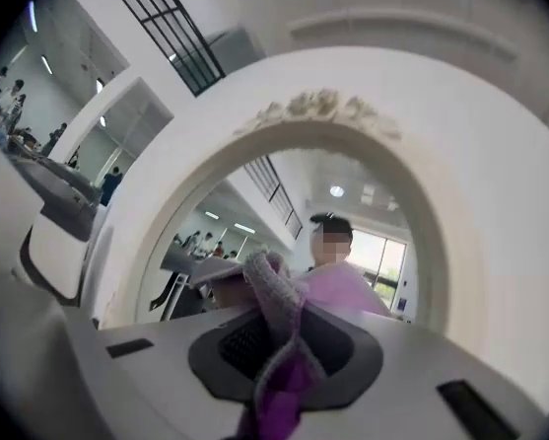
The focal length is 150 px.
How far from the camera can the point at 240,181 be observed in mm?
3253

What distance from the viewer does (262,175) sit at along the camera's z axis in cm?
372.5

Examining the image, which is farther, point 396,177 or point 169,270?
point 169,270

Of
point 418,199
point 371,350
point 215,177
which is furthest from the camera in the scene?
point 215,177

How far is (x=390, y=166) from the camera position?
5.48 inches

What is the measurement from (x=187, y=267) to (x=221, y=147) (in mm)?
806

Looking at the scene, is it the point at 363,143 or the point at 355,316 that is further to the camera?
the point at 363,143

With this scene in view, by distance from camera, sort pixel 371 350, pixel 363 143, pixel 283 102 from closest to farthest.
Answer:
pixel 371 350, pixel 363 143, pixel 283 102

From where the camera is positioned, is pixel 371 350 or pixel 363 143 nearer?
pixel 371 350

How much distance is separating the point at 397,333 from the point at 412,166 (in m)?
0.159

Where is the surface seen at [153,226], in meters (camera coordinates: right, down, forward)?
(-0.261, 0.011, 0.277)

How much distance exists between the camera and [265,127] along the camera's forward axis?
0.264 meters

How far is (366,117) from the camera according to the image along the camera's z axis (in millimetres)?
166

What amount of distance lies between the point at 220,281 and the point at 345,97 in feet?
1.015

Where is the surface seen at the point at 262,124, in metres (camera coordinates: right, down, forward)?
(-0.026, -0.185, 0.265)

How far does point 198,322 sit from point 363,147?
0.256 meters

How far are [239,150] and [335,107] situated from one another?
20.3 centimetres

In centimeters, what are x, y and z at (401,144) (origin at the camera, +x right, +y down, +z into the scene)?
(14.9, -9.3, 13.1)

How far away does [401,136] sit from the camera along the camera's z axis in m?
0.134

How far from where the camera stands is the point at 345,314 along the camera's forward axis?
72 mm

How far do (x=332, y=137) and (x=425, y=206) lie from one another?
184 millimetres

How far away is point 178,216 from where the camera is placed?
0.318 metres

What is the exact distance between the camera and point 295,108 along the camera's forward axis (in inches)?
9.21
